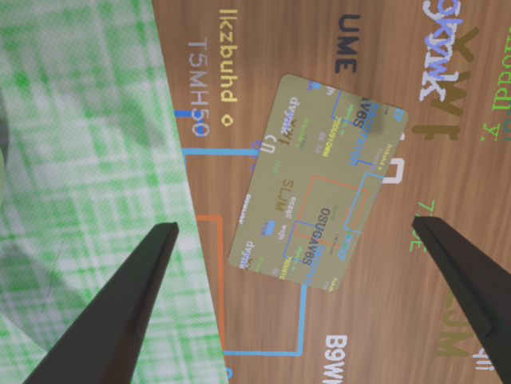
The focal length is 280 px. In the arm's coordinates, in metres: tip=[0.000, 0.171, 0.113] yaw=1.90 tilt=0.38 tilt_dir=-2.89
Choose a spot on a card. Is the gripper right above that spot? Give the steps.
Card: at (314, 182)
Spot straight below the gripper: (284, 199)
Gap right in the image: about 0.013 m
Gap up in the image: about 0.007 m
Image right, in the arm's axes = (cos(yaw), sin(yaw)) = (cos(1.90), sin(1.90)) = (-0.323, 0.946)
Image up, in the arm's axes = (-sin(yaw), cos(yaw)) = (-0.946, -0.323)
Move = gap right * image right + gap up * image up = 0.013 * (-0.323, 0.946) + 0.007 * (-0.946, -0.323) = (-0.011, 0.010) m
New position = tip + move = (0.000, 0.171) + (-0.011, 0.010) = (-0.011, 0.181) m
Length of the move = sqrt((-0.011)^2 + 0.010^2) = 0.015 m
Lined up (within 0.02 m)? 0.015 < 0.02, so yes
